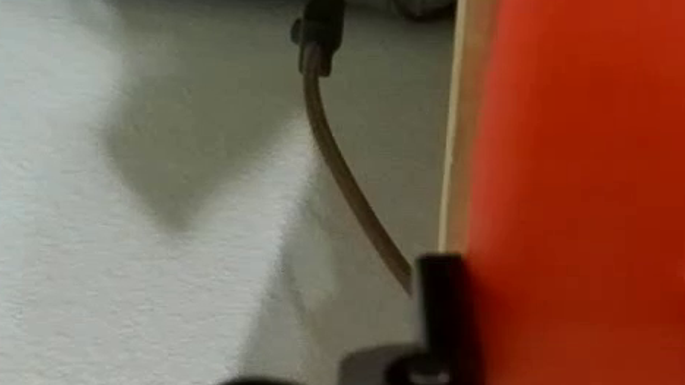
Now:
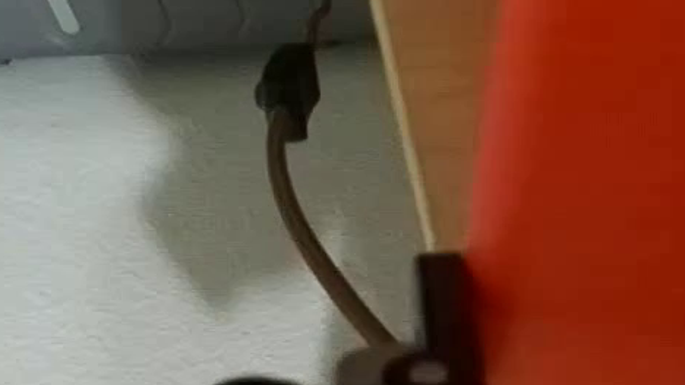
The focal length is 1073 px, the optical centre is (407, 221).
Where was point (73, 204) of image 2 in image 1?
[64, 93]
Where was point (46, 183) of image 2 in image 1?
[40, 68]
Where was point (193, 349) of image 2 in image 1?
[155, 246]
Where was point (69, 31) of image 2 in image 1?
out of view
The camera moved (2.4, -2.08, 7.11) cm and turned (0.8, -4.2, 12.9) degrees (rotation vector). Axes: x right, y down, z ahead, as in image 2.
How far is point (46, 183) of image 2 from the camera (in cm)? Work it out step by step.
Same point in image 1: (40, 68)
Lens distortion: small
Corrected for the turn = (40, 68) rotated by (-0.8, 4.2, -12.9) degrees = (103, 161)
Disparity in x = 103 - 46 = 57 px
Pixels from centre = 103 - 407 = -304 px
Depth = (focal length · move right - pixels from centre · move ahead) / disparity = (1073 · 2.4 - (-304) · 7.11) / 57 = (2575.2 - (-2161.44)) / 57 = 4736.64 / 57 = 83.1 cm
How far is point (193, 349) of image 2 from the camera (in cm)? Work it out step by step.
Same point in image 1: (155, 246)
Lens distortion: small
Corrected for the turn = (155, 246) rotated by (-0.8, 4.2, -12.9) degrees = (249, 307)
Disparity in x = 249 - 193 = 56 px
Pixels from centre = 249 - 407 = -158 px
Depth = (focal length · move right - pixels from centre · move ahead) / disparity = (1073 · 2.4 - (-158) · 7.11) / 56 = (2575.2 - (-1123.38)) / 56 = 3698.58 / 56 = 66.0 cm
